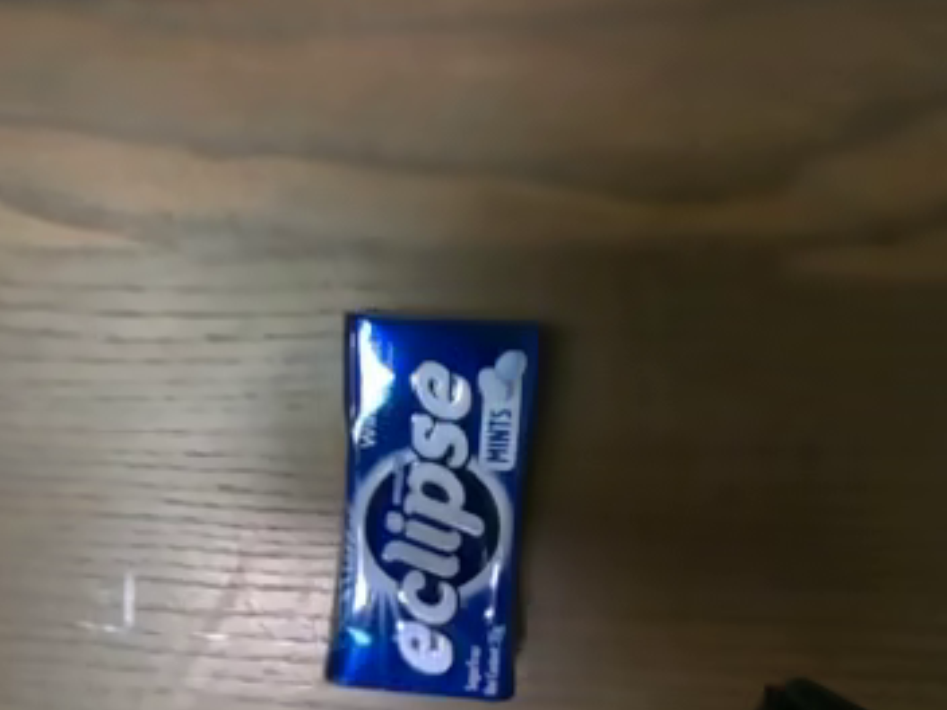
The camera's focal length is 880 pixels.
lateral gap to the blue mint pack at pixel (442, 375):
0.016 metres right
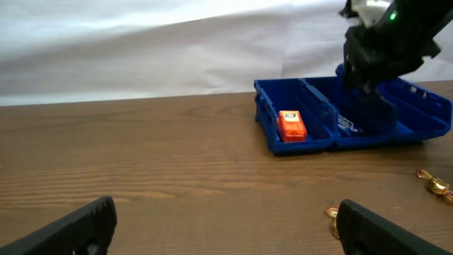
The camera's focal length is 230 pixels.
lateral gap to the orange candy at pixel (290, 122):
0.099 metres right
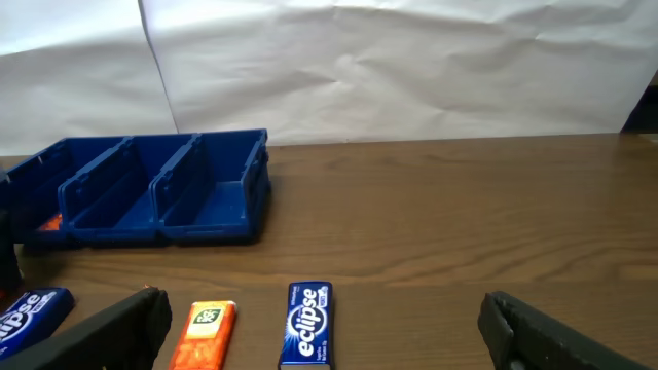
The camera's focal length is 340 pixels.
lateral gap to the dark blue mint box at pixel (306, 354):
0.016 metres left
